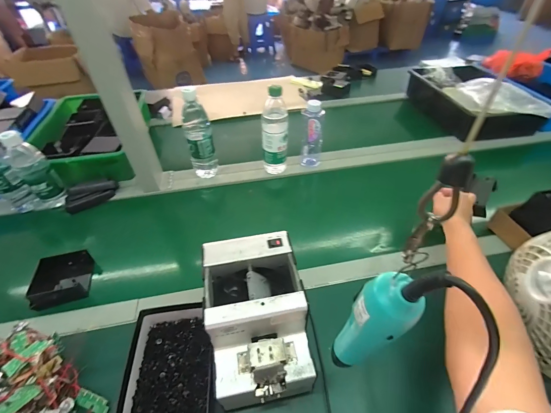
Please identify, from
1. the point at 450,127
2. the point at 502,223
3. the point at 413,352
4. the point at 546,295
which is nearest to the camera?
the point at 546,295

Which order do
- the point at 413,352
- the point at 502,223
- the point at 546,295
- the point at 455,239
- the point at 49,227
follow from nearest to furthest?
the point at 546,295
the point at 413,352
the point at 455,239
the point at 502,223
the point at 49,227

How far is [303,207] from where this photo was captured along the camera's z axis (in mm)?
937

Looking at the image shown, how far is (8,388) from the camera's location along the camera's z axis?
0.345 metres

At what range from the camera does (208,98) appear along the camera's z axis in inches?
51.51

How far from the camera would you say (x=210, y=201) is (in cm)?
87.5

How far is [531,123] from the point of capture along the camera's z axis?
0.824 metres

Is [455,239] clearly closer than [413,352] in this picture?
No

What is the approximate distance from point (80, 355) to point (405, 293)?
0.479 metres

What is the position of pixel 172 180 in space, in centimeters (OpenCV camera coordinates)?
(-27.5, -6.8, 74.4)

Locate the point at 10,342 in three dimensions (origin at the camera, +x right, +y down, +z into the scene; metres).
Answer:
(-0.359, 0.184, 0.380)

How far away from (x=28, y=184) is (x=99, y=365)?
1.547 ft

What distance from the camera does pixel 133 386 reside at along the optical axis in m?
0.383

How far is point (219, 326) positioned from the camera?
1.059 feet

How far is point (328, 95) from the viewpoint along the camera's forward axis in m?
1.205

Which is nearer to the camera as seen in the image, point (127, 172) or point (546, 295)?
point (546, 295)

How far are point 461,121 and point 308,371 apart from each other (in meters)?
0.908

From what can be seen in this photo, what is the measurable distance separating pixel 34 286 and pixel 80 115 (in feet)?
2.049

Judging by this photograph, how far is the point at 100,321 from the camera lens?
482 mm

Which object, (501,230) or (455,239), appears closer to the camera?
(455,239)

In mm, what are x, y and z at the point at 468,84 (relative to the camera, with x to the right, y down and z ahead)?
(655, -414, 948)

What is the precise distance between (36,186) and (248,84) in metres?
0.940

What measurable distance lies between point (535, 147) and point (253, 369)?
117.8cm
